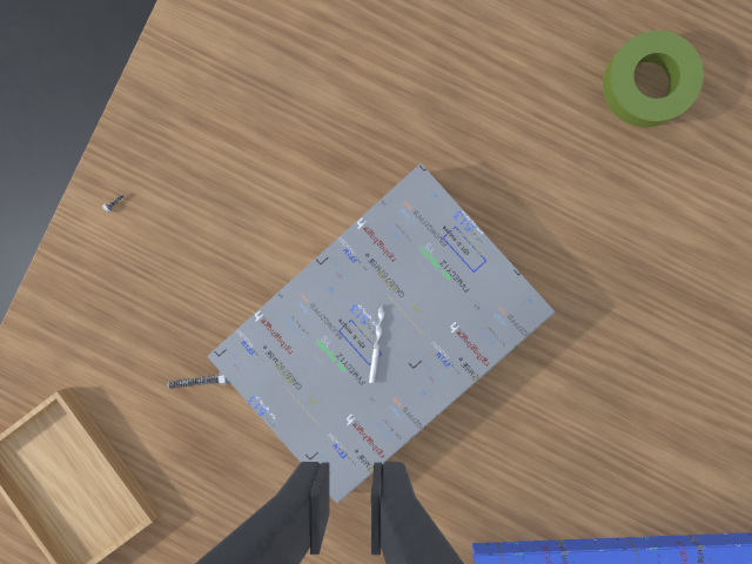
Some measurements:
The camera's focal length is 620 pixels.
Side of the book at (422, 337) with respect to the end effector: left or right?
Right, judging by the image.
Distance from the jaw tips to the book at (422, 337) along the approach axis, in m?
I'd say 0.290 m.
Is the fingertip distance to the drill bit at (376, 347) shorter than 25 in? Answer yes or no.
yes
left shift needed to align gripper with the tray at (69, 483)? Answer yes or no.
yes
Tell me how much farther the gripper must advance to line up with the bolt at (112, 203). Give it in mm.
Around 316 mm forward.
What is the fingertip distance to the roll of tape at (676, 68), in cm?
It's 41.3 cm.
